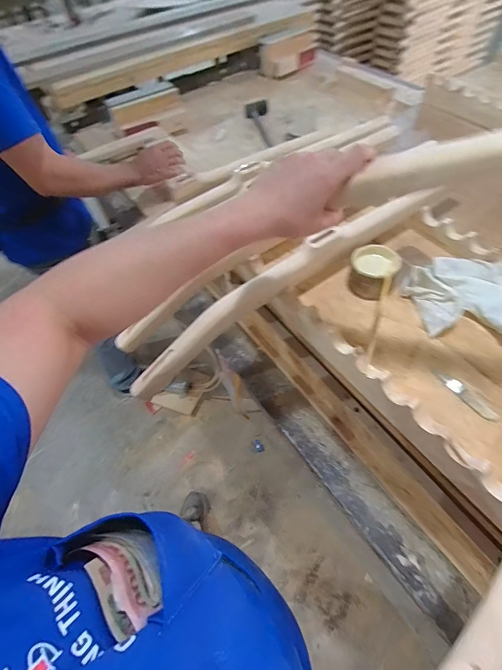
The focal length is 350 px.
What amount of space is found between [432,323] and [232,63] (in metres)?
1.849

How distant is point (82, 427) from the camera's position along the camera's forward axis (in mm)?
1453

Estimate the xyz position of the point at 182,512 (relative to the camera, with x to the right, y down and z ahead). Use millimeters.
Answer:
(-241, 627, 1217)

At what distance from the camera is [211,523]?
1.215 metres

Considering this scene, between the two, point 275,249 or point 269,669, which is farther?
point 275,249

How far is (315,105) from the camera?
1.450 m

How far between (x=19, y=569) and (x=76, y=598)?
0.033m

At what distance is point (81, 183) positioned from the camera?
0.866 meters

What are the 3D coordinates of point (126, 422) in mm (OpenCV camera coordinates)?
(-519, 369, 1456)

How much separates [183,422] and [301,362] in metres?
0.920

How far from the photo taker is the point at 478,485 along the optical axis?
0.404m

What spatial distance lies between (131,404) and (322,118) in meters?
1.413

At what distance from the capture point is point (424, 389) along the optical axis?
497 mm

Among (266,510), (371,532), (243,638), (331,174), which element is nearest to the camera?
(243,638)

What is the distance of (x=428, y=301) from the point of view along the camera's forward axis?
1.893 feet

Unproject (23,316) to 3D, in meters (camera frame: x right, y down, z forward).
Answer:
(-0.163, -0.013, 0.251)

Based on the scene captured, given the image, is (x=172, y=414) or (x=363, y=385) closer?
(x=363, y=385)

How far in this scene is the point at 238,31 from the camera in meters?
1.704

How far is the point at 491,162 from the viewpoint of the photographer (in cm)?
30.9

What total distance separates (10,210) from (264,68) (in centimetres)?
123.8

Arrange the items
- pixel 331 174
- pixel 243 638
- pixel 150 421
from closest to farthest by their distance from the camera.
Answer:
pixel 243 638 → pixel 331 174 → pixel 150 421

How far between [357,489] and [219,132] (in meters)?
1.291

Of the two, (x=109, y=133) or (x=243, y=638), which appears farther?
(x=109, y=133)
